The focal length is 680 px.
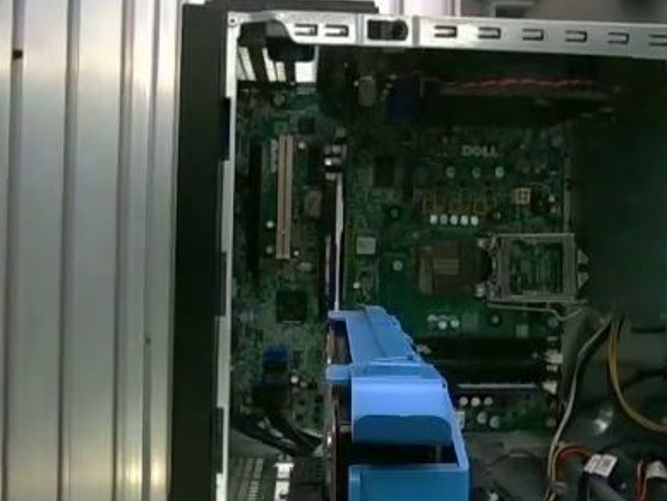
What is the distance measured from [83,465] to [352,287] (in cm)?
23.6

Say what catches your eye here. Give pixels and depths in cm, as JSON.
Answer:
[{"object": "blue bracket", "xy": [395, 479], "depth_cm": 11.9}, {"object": "motherboard", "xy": [465, 235], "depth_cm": 49.0}]

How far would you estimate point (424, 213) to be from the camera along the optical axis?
19.24 inches

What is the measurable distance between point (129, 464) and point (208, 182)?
27.3 cm

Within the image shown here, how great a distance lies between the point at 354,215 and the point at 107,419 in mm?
234

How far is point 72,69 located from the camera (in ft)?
1.633

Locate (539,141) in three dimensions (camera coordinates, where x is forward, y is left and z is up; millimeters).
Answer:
(492, -150, 79)

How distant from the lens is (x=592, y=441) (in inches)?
19.78

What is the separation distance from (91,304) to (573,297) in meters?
0.343

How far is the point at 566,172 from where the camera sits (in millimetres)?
495

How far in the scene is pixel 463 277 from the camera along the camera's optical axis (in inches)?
19.29

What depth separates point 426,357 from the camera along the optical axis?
0.486m

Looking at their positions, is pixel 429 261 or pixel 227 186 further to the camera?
pixel 429 261

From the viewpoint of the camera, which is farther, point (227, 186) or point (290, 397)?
point (290, 397)

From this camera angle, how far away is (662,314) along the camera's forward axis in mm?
369

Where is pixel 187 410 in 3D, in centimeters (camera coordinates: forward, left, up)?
(32.9, 7.0, -7.6)

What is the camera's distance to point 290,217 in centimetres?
47.7

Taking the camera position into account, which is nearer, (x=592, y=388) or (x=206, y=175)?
(x=206, y=175)
